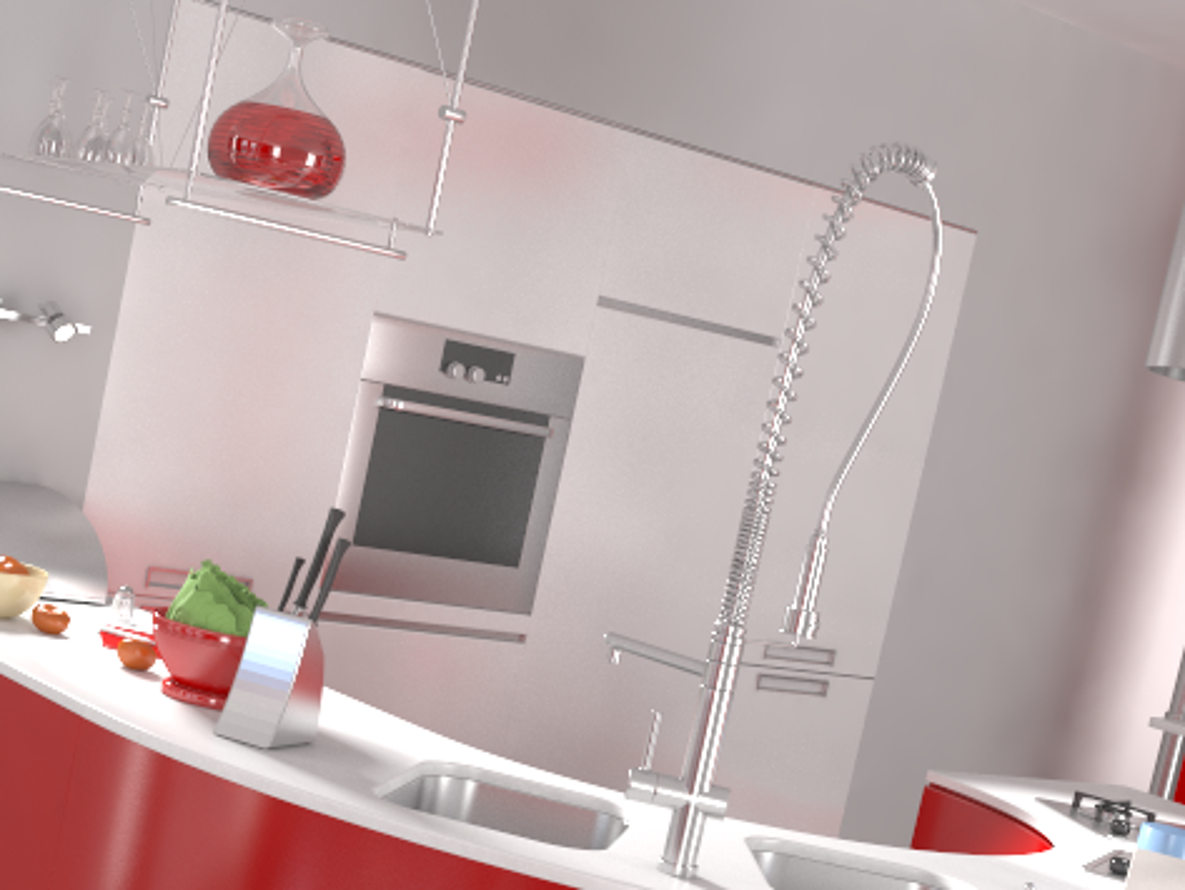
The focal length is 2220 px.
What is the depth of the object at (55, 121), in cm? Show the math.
Edges: (55, 81), (60, 159)
Physical size ≈ 12.9 cm
Size in pixels = √((60 - 55)² + (159 - 81)²) = 78 px
Distance from the camera = focal length × physical size / size in pixels = 2220 × 12.9 / 78 = 367.2 cm
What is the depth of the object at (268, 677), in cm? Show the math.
Edges: (295, 616), (260, 747)
Physical size ≈ 18.8 cm
Size in pixels = √((295 - 260)² + (747 - 616)²) = 136 px
Distance from the camera = focal length × physical size / size in pixels = 2220 × 18.8 / 136 = 306.9 cm
